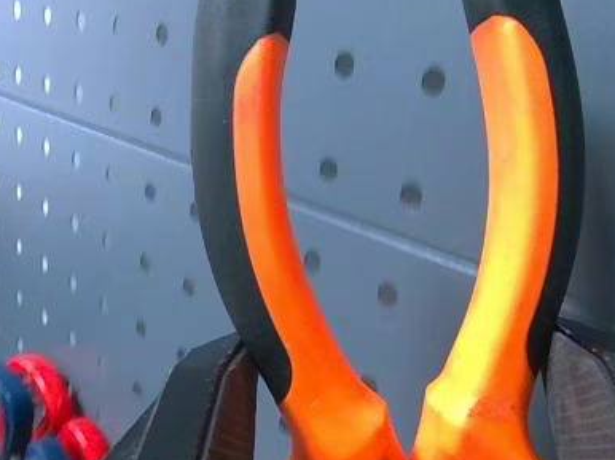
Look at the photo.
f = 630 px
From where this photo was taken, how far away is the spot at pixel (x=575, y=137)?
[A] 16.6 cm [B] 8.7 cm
[B] 8.7 cm
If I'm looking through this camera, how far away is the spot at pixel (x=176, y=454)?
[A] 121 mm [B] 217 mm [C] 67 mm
[C] 67 mm
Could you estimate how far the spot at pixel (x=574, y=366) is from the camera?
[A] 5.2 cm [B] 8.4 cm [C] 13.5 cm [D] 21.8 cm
[B] 8.4 cm
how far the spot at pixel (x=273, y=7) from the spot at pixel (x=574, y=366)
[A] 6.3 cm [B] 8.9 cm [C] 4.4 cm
[A] 6.3 cm
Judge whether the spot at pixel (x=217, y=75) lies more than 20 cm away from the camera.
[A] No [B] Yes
[A] No
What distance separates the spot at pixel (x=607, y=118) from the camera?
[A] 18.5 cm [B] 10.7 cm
[B] 10.7 cm
